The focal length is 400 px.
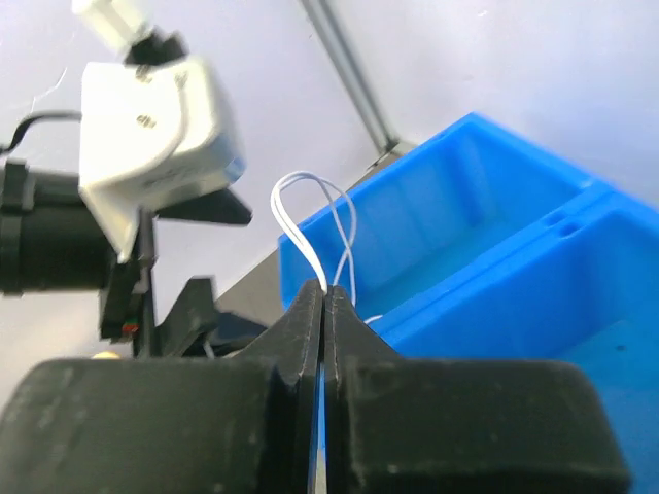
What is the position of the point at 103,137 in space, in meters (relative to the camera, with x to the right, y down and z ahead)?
(-0.070, -0.033, 0.122)

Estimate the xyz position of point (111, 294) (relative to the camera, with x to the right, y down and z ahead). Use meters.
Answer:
(-0.099, 0.022, 0.180)

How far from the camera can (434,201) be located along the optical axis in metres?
0.370

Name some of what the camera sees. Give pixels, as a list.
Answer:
- white cable (299,239)

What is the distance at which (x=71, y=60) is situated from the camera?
42.1 centimetres

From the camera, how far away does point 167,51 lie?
13.7cm

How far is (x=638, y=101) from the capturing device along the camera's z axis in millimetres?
264

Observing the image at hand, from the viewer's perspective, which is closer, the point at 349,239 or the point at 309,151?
the point at 349,239

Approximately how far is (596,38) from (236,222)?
27.3cm

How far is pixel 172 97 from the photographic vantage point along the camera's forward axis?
4.87 inches

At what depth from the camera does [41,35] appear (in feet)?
1.321

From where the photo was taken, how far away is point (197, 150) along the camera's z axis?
0.413 feet

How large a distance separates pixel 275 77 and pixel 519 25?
0.311 meters

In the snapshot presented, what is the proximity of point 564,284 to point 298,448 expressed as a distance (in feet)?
0.757

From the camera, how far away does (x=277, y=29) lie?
0.495 meters

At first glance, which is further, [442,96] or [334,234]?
[442,96]

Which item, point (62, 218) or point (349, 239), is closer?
point (62, 218)

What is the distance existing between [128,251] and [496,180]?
29.8 centimetres
